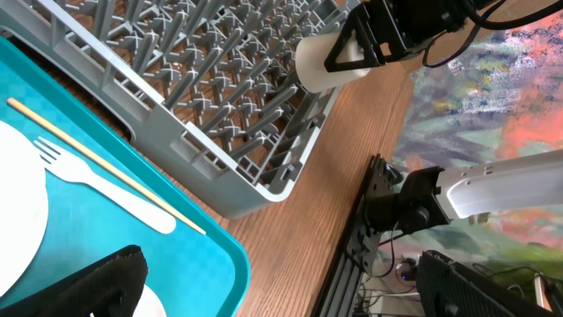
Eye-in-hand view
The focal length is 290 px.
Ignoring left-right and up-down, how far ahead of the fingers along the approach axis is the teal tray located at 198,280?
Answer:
It's 0.168 m.
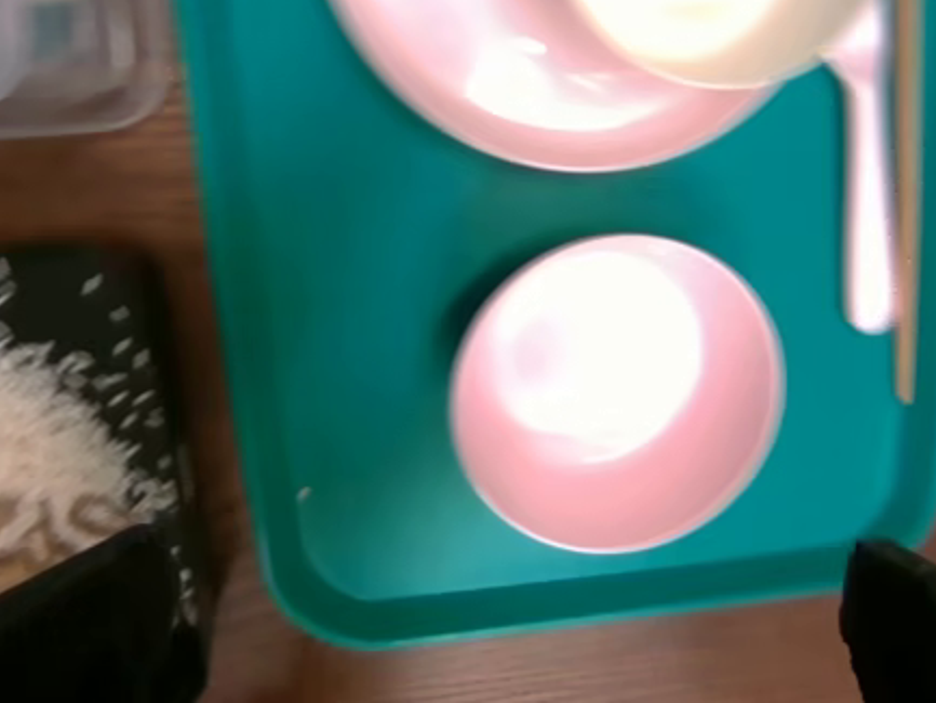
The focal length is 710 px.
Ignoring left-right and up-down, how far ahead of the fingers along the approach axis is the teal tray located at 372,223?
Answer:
It's 0.185 m.
